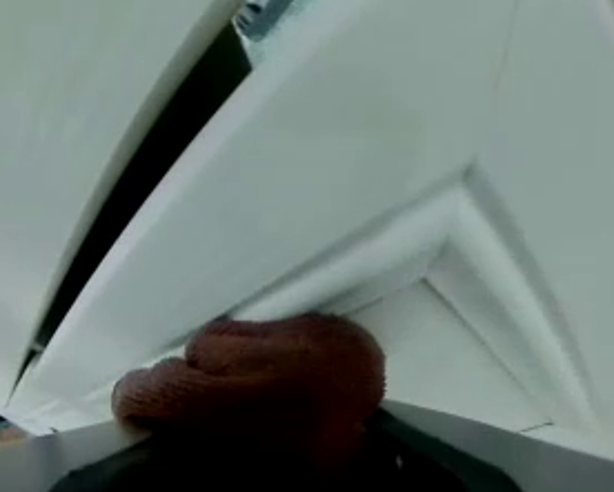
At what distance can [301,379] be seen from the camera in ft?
0.28

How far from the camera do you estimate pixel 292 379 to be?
86 mm

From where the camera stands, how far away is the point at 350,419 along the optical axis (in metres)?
0.09

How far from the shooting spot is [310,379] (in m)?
0.09

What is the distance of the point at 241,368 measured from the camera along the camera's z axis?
8.9 cm

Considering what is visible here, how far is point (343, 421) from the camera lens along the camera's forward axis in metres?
0.09

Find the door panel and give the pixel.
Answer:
(454, 112)

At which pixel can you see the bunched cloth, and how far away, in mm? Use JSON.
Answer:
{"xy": [261, 388], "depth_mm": 85}
